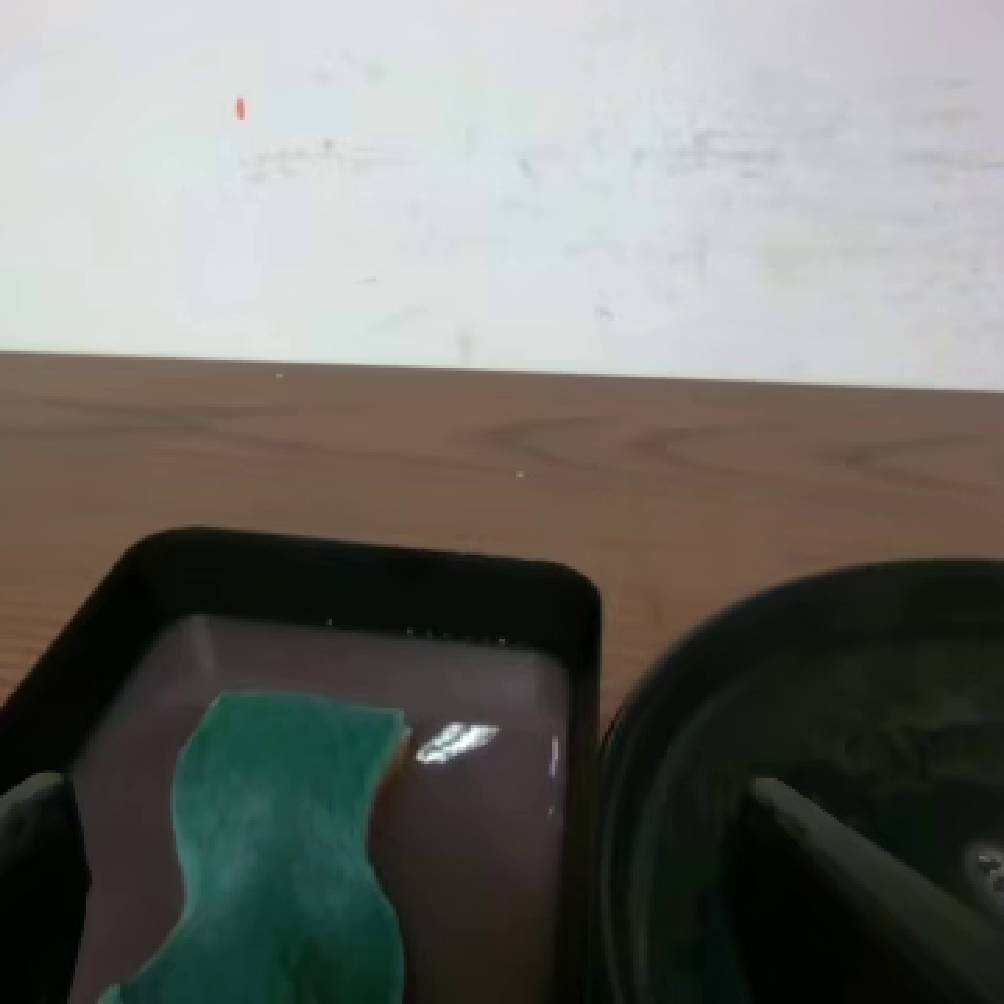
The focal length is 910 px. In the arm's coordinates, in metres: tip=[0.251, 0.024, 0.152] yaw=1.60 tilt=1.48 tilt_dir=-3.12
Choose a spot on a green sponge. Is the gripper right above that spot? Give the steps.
Green sponge: pixel (283, 938)
Going straight down, the gripper lands: below the image
Error right in the image ≈ -0.032 m
Error up in the image ≈ 0.077 m
Image right, in the arm's axes = (cos(yaw), sin(yaw)) = (cos(1.60), sin(1.60)) = (-0.029, 1.000)
Image up, in the arm's axes = (-sin(yaw), cos(yaw)) = (-1.000, -0.029)
Move = error right × image right + error up × image up = -0.032 × (-0.029, 1.000) + 0.077 × (-1.000, -0.029) = (-0.076, -0.034) m
Target = tip + move = (0.251, 0.024) + (-0.076, -0.034) = (0.175, -0.010) m
Distance to move = √((-0.076)² + (-0.034)²) = 0.083 m
Lined up (within 0.02 m)? 0.083 ≥ 0.02, so no
